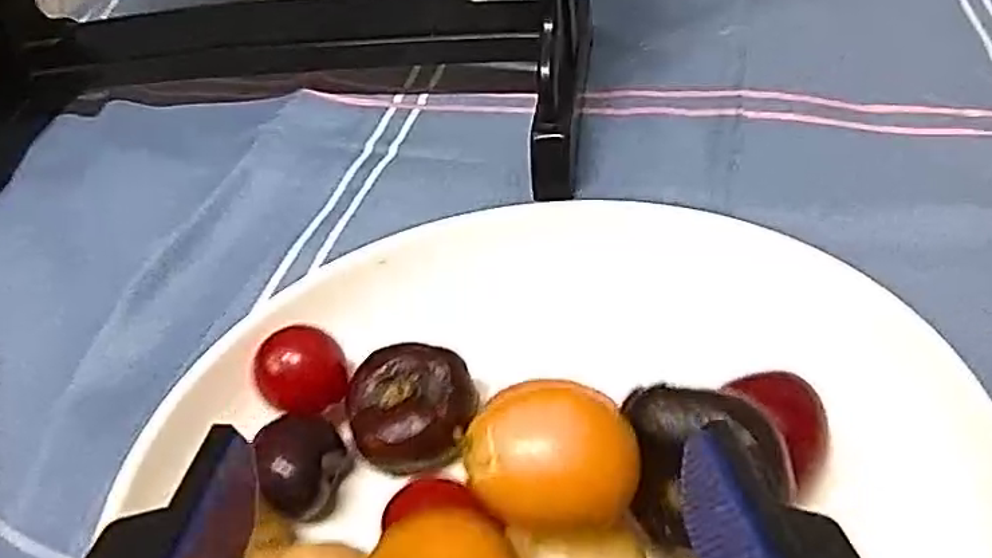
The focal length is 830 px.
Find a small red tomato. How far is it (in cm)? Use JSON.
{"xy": [302, 369], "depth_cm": 24.6}
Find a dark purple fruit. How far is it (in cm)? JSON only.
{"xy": [413, 407], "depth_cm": 24.0}
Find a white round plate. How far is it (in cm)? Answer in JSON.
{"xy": [929, 373], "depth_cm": 21.2}
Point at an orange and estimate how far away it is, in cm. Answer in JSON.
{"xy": [554, 456], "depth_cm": 17.7}
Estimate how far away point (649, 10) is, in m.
0.45
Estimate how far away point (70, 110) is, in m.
0.49
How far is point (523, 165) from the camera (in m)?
0.37
